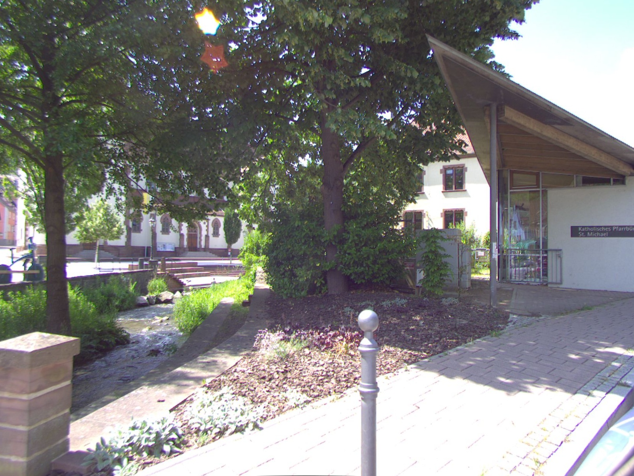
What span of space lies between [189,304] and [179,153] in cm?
630

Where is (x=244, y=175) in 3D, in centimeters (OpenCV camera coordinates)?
(-252, -206, 1349)

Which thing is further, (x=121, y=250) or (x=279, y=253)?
(x=121, y=250)

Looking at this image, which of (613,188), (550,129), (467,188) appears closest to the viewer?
(550,129)

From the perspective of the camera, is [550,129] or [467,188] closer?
[550,129]

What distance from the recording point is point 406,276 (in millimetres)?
11944

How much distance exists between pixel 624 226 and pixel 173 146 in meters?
12.9

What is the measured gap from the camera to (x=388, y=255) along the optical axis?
911cm

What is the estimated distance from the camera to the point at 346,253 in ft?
34.6

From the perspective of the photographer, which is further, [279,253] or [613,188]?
[613,188]

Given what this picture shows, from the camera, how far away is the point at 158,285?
77.4ft

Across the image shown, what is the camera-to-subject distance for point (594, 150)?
9774 mm

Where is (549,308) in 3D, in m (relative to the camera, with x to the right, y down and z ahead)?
(4.56, 1.32, 7.87)

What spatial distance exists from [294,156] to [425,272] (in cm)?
817

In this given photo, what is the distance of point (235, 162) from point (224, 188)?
0.93m

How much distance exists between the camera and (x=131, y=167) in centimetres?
1249

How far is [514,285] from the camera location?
1114 centimetres

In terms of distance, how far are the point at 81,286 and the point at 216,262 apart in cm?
2787

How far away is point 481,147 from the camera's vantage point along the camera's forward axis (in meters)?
12.2

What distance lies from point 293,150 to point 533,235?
832 cm

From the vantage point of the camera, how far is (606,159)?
10042 millimetres

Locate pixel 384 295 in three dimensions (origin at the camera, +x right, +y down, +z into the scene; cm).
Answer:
(147, 121, 868)

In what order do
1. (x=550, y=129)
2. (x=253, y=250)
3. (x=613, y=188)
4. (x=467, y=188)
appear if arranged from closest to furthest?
(x=550, y=129)
(x=613, y=188)
(x=253, y=250)
(x=467, y=188)
